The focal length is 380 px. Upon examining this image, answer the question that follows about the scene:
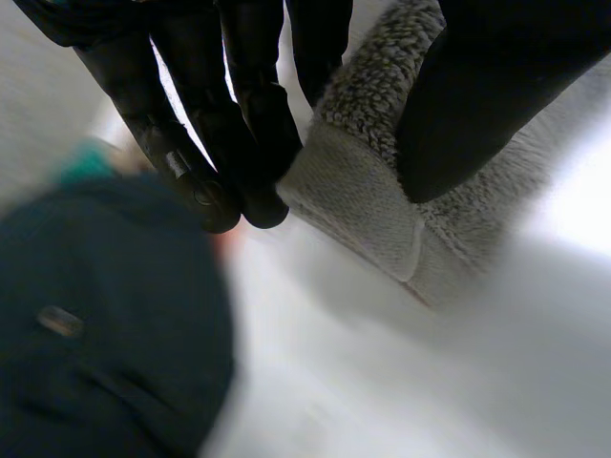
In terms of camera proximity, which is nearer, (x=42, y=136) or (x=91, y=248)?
(x=91, y=248)

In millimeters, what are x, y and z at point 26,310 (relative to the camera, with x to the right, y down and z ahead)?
(-188, 53, 249)

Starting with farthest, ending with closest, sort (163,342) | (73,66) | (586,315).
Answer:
1. (73,66)
2. (163,342)
3. (586,315)

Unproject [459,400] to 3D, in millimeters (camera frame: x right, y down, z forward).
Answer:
(77, 84, 186)

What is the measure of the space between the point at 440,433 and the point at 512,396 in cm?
4.0

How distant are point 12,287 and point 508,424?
0.308 metres

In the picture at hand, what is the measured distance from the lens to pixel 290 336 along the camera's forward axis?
0.767 ft

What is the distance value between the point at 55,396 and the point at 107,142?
0.911 feet

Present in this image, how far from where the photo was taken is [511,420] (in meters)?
0.176

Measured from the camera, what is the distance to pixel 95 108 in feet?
1.943

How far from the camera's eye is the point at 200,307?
0.853 feet

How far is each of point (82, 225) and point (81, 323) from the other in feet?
0.231

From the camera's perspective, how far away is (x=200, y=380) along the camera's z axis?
0.807ft

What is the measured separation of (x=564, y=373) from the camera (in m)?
0.169

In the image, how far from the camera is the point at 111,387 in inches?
9.63

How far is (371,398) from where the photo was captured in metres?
0.205

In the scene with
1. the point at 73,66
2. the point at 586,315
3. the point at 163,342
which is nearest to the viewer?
the point at 586,315

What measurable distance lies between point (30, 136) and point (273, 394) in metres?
0.556

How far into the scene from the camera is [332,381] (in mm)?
217

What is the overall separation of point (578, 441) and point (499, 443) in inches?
1.24

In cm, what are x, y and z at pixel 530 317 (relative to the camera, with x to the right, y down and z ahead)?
(10.7, 4.1, 17.8)

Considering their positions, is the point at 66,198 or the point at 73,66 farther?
the point at 73,66
